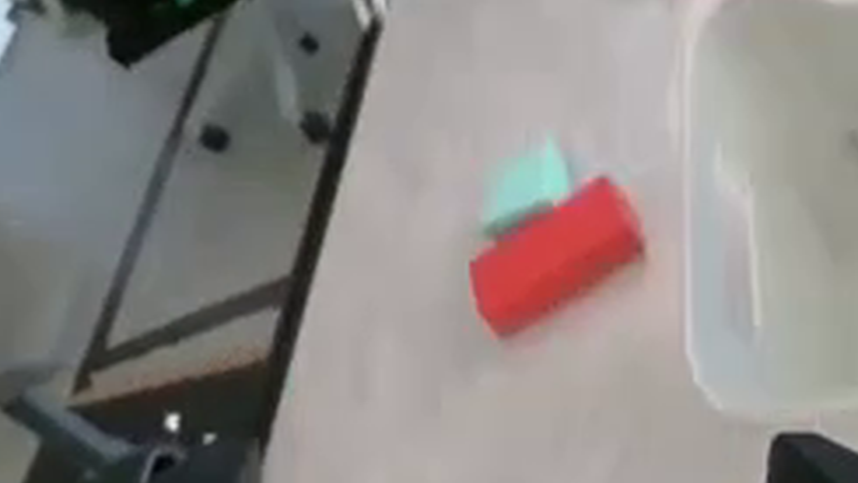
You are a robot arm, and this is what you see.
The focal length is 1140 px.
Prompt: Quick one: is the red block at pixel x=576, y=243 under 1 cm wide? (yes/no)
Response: No

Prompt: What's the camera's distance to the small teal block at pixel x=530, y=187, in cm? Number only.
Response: 41.9

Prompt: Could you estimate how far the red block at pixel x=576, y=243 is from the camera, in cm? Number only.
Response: 39.1

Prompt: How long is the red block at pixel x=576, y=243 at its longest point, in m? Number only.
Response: 0.064

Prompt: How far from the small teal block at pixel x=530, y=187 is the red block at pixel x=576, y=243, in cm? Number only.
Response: 3.8

